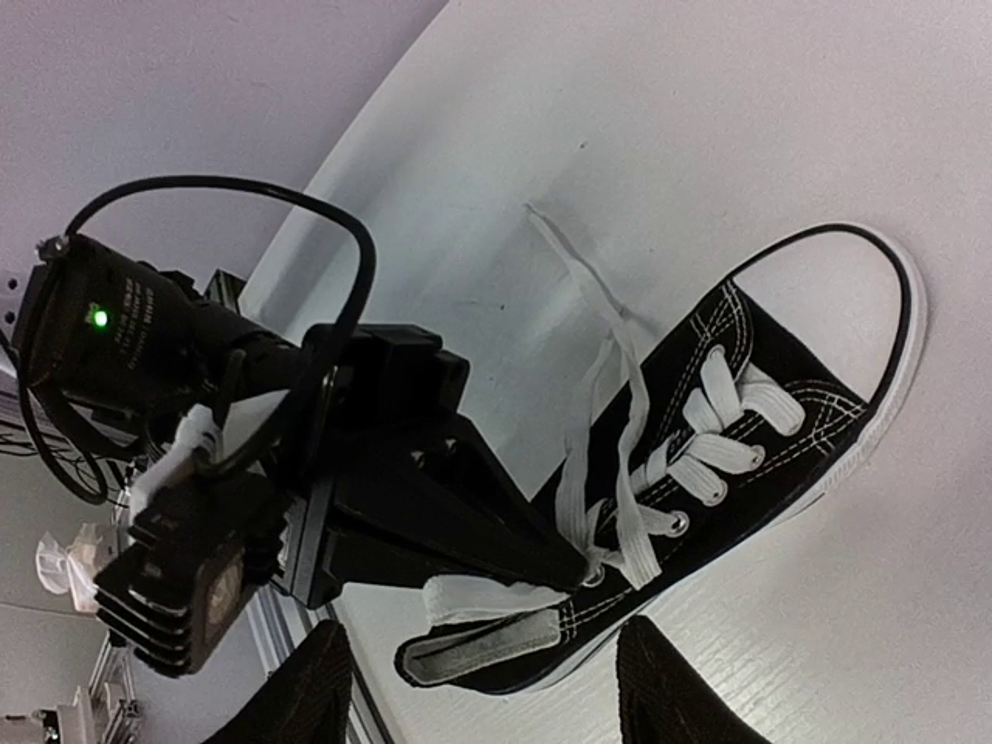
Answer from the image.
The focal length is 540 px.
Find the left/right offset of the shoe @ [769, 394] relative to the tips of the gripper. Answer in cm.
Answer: 8.4 right
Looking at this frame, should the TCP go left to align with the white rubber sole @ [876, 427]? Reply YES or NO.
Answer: NO
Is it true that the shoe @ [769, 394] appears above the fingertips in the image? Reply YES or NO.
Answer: YES
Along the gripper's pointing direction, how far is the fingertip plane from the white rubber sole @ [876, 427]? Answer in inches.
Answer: 2.2
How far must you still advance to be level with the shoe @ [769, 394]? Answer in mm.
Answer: 67
